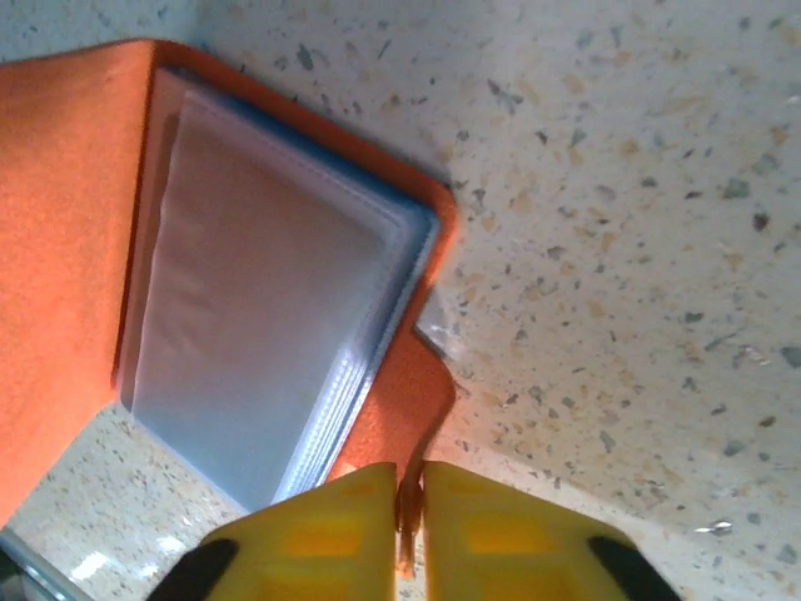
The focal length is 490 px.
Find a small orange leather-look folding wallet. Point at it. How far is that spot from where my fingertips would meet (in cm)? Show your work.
Where the fingertips would meet: at (409, 487), depth ≈ 9.3 cm
Small orange leather-look folding wallet: at (220, 262), depth ≈ 11.2 cm
Ahead = object depth - fingertip depth = 11.2 - 9.3 = 1.9 cm
Right of the fingertips ≈ -4.3 cm
Down from the fingertips ≈ -4.4 cm
Straight-line distance = √(ahead² + right² + down²) = √(1.9² + (-4.3)² + (-4.4)²) = 6.4 cm
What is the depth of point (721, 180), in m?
0.070
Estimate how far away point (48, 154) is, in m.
0.101
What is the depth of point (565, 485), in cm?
9.7
